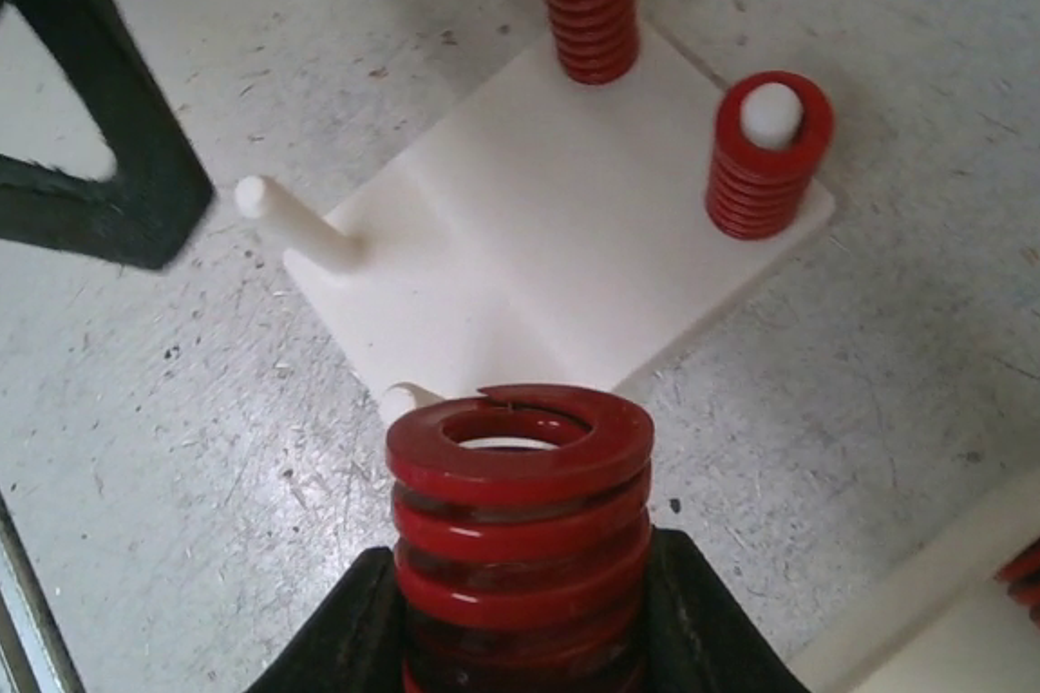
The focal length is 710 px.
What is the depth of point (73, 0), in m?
0.105
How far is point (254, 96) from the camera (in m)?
0.295
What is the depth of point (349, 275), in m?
0.250
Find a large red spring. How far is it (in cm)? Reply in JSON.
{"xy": [523, 543], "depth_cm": 7.4}
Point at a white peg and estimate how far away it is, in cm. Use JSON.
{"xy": [266, 203], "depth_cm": 19.9}
